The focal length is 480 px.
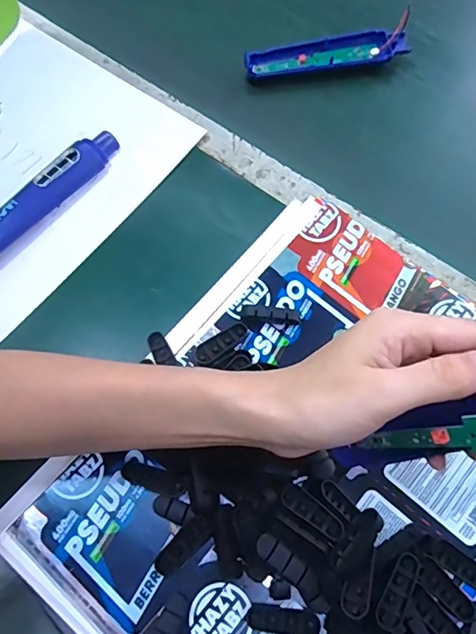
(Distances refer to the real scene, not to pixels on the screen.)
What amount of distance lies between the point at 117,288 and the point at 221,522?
215 millimetres

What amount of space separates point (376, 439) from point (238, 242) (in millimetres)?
230

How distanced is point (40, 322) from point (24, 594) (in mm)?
262

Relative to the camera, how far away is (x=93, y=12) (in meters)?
0.573

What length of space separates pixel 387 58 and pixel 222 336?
0.363 m

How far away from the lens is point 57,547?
32.5 cm

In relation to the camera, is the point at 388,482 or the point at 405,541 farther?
the point at 388,482

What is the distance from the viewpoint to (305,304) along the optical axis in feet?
1.346

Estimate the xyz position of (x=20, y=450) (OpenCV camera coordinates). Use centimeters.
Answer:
(-14.1, 8.7, 30.4)

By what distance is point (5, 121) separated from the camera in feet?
1.636

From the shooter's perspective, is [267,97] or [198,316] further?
[267,97]

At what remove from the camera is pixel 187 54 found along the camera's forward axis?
0.543 m

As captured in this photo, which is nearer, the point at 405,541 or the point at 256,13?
the point at 405,541

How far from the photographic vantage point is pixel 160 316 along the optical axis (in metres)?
0.413

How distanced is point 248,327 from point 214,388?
0.460ft

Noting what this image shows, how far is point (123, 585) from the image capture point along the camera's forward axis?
0.319m

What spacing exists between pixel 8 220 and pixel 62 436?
0.737 feet

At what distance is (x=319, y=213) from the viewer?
436 mm

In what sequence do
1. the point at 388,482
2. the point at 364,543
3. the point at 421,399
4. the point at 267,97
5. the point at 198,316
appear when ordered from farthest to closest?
the point at 267,97 > the point at 198,316 > the point at 388,482 > the point at 364,543 > the point at 421,399

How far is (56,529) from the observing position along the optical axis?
33.1cm

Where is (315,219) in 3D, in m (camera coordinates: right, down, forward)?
(0.069, -0.086, 0.434)

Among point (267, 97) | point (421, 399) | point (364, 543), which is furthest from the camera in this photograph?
point (267, 97)

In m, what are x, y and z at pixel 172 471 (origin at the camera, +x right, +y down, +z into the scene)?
(-0.048, 0.113, 0.343)
